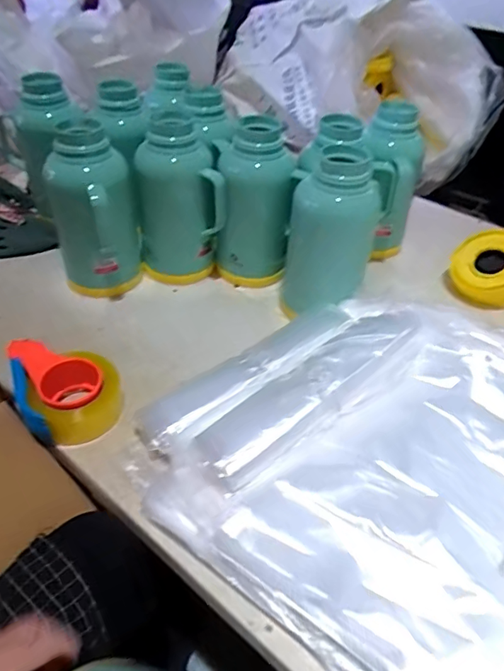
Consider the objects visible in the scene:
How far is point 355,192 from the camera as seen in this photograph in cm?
68.7

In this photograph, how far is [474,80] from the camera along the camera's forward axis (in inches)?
56.39

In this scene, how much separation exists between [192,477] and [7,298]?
51.9cm

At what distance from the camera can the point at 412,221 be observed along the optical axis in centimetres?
107.1

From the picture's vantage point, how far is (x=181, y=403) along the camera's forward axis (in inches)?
24.75

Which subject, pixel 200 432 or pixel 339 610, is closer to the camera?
pixel 339 610

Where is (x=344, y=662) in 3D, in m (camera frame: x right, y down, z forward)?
(0.083, 0.292, 0.435)

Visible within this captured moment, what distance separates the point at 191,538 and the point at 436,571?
24.7 centimetres

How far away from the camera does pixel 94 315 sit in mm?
817

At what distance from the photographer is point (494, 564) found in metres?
0.487

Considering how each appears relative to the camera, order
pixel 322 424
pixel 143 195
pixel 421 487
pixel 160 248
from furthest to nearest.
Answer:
pixel 160 248, pixel 143 195, pixel 322 424, pixel 421 487

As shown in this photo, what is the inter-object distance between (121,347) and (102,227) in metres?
0.213

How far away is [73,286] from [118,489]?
42.3 centimetres

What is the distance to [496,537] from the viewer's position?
518 mm

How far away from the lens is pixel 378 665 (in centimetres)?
42.9

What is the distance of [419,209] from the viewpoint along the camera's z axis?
107.6 centimetres

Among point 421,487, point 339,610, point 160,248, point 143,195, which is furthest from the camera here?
point 160,248

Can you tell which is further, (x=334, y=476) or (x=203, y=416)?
(x=203, y=416)

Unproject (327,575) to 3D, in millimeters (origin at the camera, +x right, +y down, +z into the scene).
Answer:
(74, 235, 478)

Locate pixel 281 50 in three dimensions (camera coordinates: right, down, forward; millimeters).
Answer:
(78, -756, 1292)

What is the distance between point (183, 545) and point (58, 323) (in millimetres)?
458

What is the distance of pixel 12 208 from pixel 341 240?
764 mm
